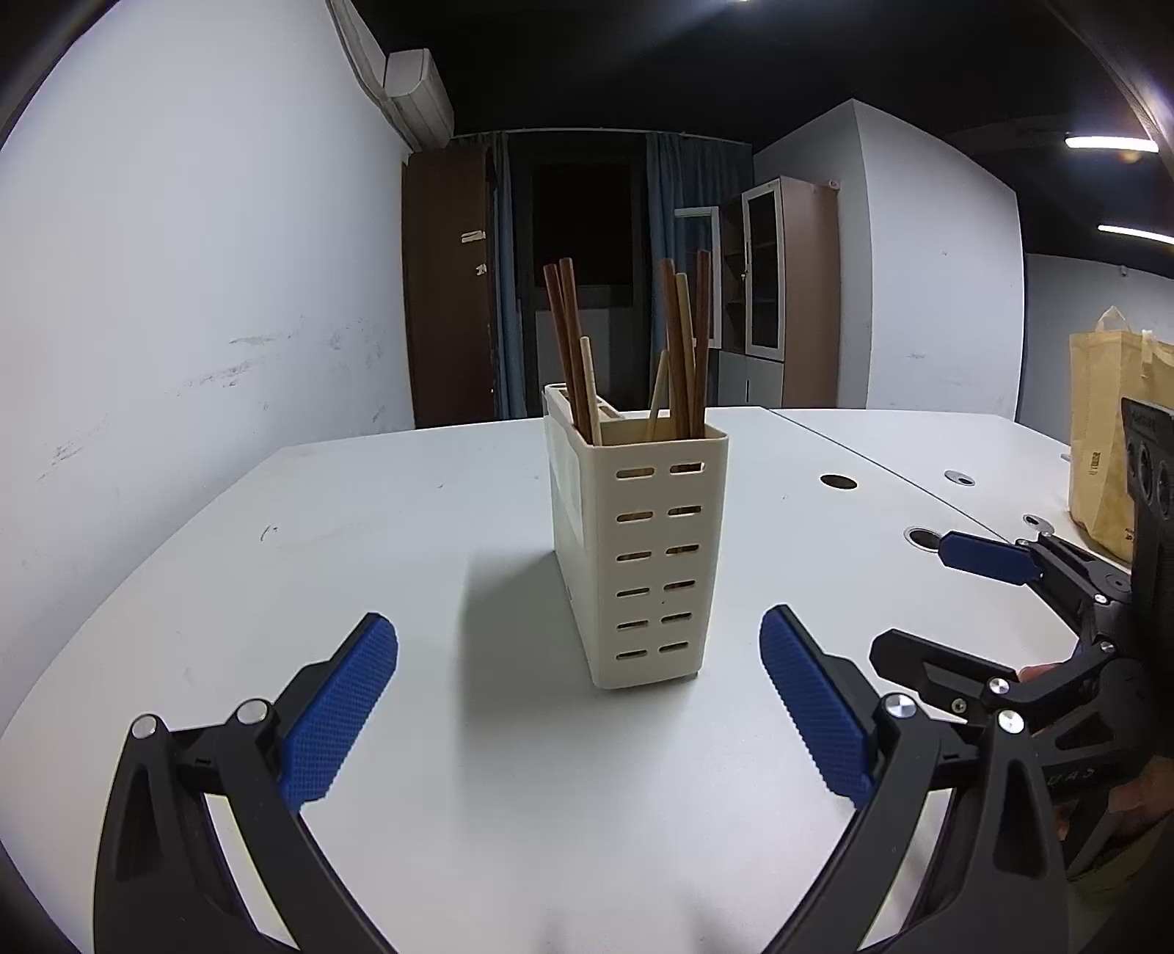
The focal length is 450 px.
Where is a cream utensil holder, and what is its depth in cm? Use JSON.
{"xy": [637, 511], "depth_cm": 22.0}
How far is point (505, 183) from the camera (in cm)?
266.3
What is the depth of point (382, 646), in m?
0.099
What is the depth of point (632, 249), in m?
3.095
